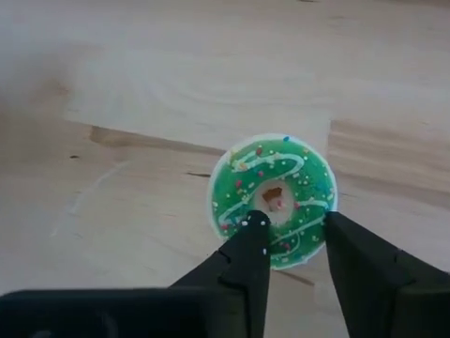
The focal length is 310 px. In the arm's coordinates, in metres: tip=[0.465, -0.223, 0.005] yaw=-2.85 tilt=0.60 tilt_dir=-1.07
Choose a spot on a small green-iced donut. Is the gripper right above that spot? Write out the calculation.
Small green-iced donut: at (273, 192)
Going straight down, the gripper lands at: (298, 223)
Error right in the image: about -0.008 m
Error up in the image: about 0.011 m
Image right, in the arm's axes = (cos(yaw), sin(yaw)) = (cos(-2.85), sin(-2.85)) = (-0.958, -0.287)
Image up, in the arm's axes = (-sin(yaw), cos(yaw)) = (0.287, -0.958)
Move = error right * image right + error up * image up = -0.008 * (-0.958, -0.287) + 0.011 * (0.287, -0.958) = (0.011, -0.008) m
Goal = tip + move = (0.465, -0.223) + (0.011, -0.008) = (0.476, -0.231) m
Length of the move = sqrt(0.011^2 + (-0.008)^2) = 0.014 m
Lined up (within 0.02 m)? 0.014 < 0.02, so yes
